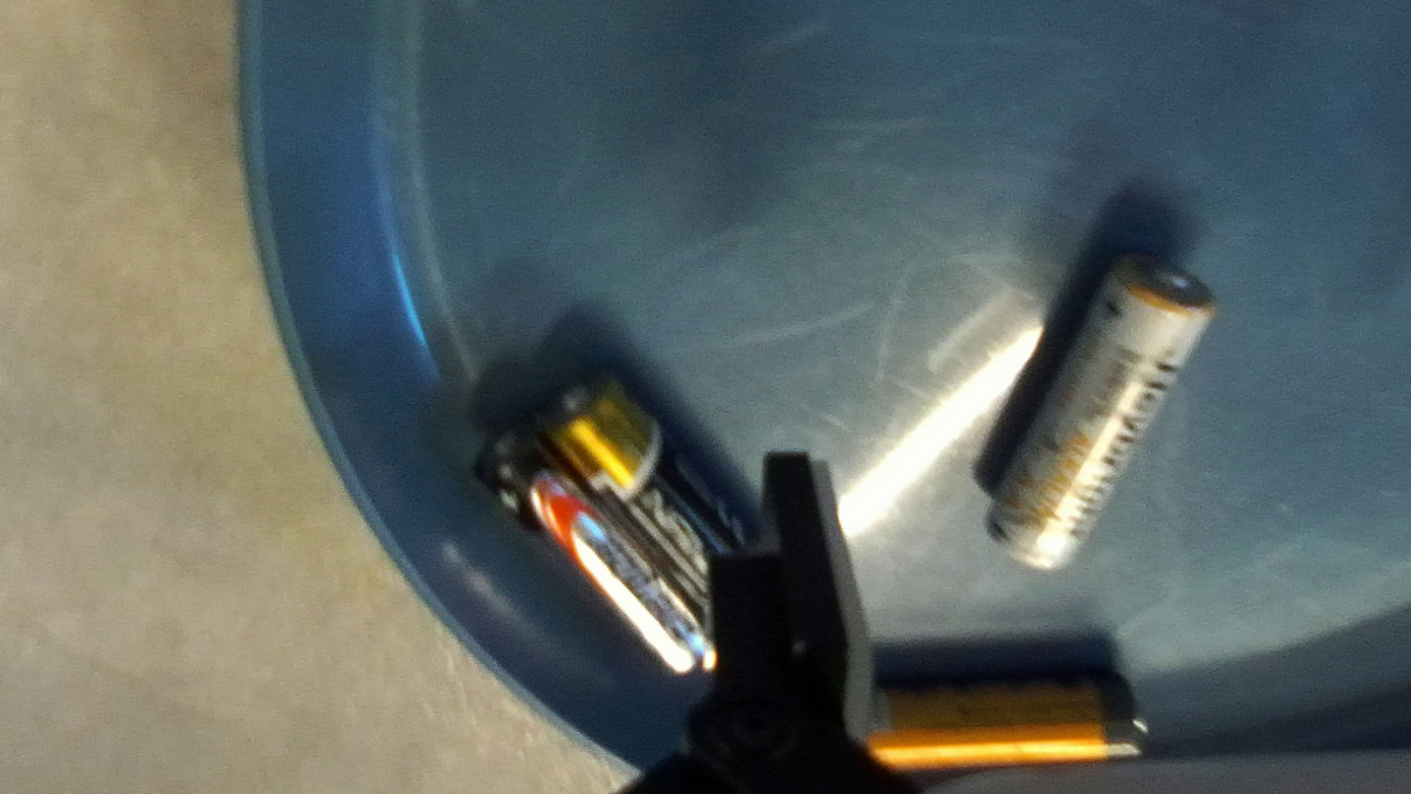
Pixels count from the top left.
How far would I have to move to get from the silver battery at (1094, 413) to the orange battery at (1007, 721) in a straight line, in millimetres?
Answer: 65 mm
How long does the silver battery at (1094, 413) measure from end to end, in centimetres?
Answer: 4.9 cm
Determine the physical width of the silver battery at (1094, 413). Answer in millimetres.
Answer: 14 mm
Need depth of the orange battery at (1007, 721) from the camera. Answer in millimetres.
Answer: 215 mm
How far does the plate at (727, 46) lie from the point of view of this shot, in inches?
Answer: 6.3 in
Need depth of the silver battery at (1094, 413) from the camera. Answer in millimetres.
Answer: 177 mm
